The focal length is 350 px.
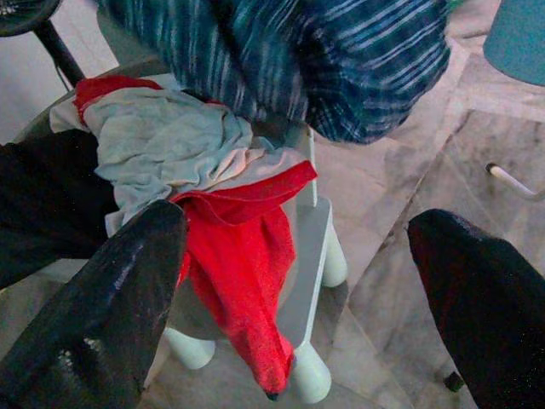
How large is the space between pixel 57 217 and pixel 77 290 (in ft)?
0.876

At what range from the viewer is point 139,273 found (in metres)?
0.070

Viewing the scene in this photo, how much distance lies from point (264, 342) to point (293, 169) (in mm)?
185

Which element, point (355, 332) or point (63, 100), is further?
point (355, 332)

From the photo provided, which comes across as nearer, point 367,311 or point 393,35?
point 393,35

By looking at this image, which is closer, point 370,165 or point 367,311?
point 367,311

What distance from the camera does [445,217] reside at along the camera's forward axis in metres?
0.086

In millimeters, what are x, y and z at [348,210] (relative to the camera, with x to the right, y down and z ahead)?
(215, 26, 969)

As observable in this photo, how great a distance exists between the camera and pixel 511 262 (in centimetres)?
6.7

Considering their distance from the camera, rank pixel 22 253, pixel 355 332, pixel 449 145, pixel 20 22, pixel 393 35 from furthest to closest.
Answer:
pixel 449 145 → pixel 355 332 → pixel 20 22 → pixel 22 253 → pixel 393 35

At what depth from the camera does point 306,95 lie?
0.838ft

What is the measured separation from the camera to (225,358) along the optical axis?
777 mm

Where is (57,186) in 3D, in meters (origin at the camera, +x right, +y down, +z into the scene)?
(-0.193, -0.014, 0.309)

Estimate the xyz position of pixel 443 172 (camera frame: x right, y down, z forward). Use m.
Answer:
(0.497, -0.084, 0.997)

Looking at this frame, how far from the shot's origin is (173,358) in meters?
0.794

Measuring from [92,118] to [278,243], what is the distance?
0.797 ft

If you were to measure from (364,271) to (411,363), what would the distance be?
22.4 centimetres

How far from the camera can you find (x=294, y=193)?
0.895 ft

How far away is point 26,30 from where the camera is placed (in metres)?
0.637

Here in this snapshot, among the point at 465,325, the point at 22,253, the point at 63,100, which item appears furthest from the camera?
the point at 63,100

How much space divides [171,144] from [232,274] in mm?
136

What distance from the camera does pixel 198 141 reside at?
12.19 inches

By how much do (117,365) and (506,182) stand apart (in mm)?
1039
